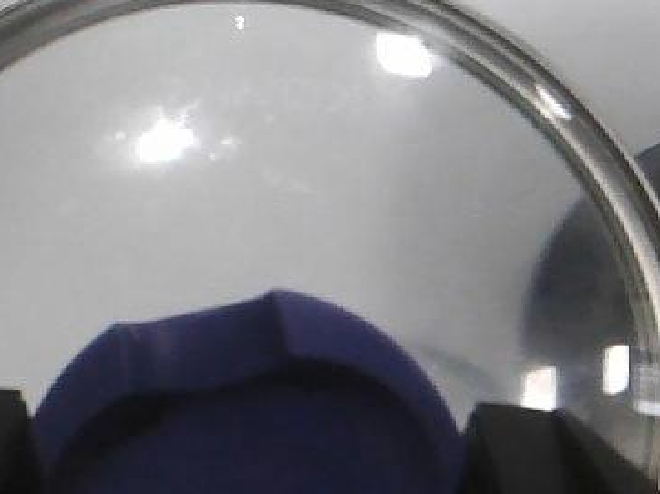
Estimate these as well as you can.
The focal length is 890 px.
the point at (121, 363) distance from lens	10.7 cm
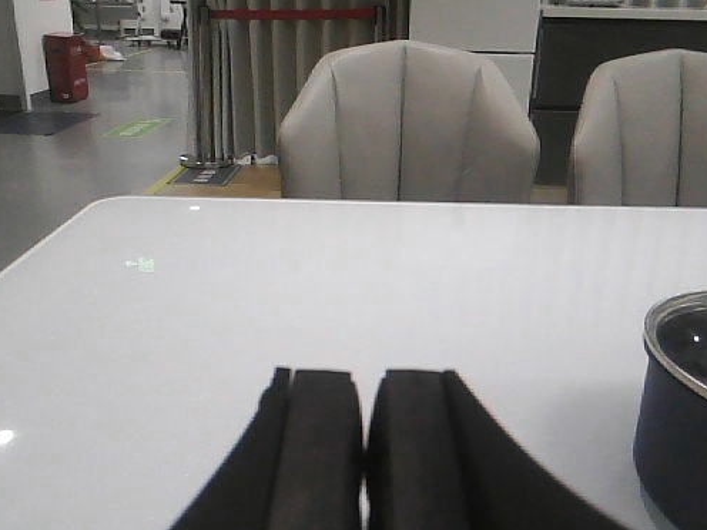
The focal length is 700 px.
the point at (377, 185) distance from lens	136.6 cm
